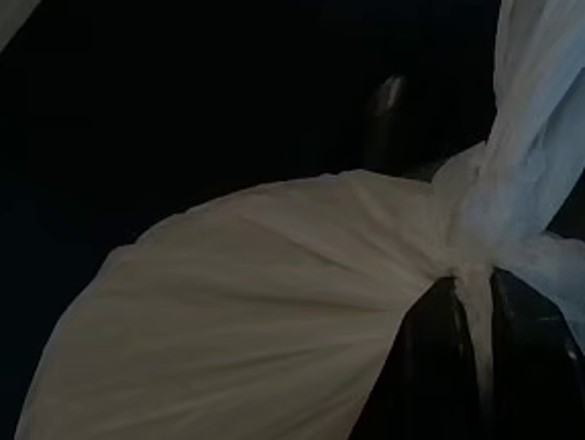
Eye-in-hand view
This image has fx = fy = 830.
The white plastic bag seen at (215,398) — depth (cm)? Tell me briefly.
Roughly 12.2 cm.

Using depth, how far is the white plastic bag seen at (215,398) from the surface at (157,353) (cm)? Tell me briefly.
Best guess: 1.2 cm.

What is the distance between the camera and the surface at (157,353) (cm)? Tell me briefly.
Depth: 12.9 cm.

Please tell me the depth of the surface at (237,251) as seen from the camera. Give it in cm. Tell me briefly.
Roughly 13.2 cm.

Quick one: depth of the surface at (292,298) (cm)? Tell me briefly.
The depth is 12.3 cm.

